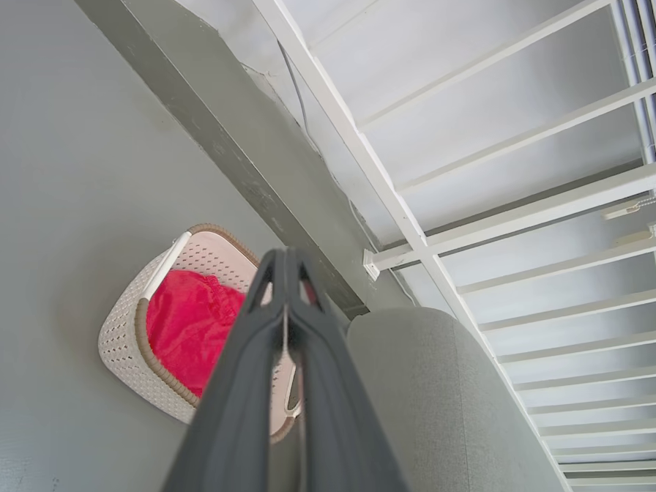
What distance is the spot at (228,25) from the camera at? Round it.
~31 inches.

Which sits further from the lens, the spot at (602,121) or the spot at (143,147)?
The spot at (602,121).

Range to the spot at (81,206)? Round it.
~18 inches.

Which one is more in the foreground, the spot at (168,225) or the spot at (33,101)?
The spot at (33,101).

how far away is the spot at (228,25) from the spot at (602,121)
Round it.
~37 inches.

what depth is the spot at (223,203) at
Round it.
~29 inches.

